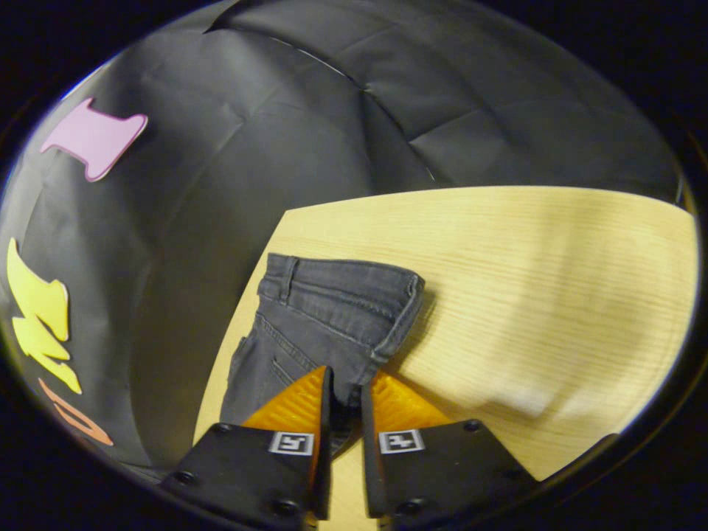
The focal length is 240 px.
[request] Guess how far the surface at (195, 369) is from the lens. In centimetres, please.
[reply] ~41.7 centimetres
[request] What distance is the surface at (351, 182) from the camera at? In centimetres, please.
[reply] ~54.2 centimetres
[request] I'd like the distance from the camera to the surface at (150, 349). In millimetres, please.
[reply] ~331 millimetres
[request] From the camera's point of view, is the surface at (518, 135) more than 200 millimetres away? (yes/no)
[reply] Yes
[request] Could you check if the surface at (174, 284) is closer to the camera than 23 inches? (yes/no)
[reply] Yes
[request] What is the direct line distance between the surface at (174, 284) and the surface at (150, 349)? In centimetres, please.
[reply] ~17.9 centimetres
